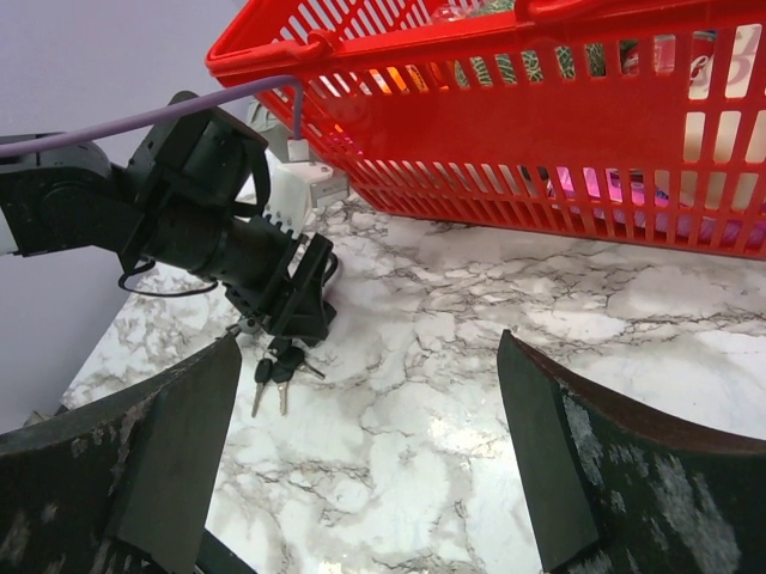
How far must I push the gripper forward so the fingertips line up with the key near (293, 358)?
Options: 12.7 centimetres | 18.4 centimetres

18.4 centimetres

In this picture, the key near (293, 358) is left of the gripper or right?
Options: right | left

left

